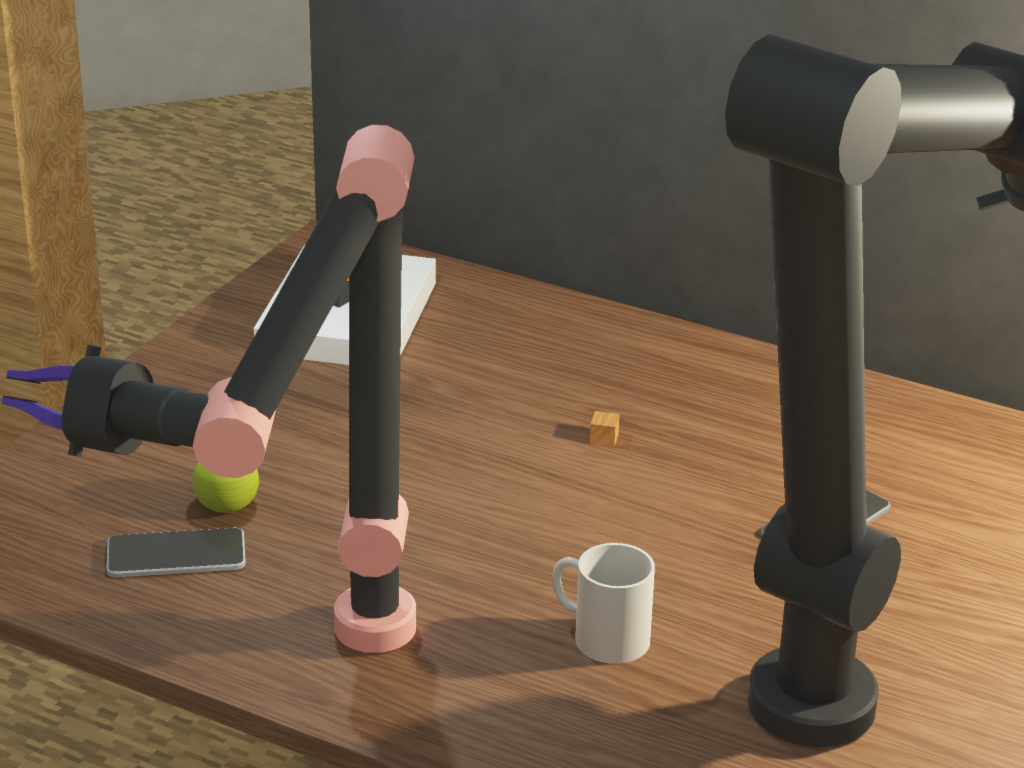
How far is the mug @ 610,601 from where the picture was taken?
2.31 meters.

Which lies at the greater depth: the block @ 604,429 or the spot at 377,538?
The block @ 604,429.

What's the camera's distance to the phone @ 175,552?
2.49 meters.

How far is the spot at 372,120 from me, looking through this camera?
3.11 meters.

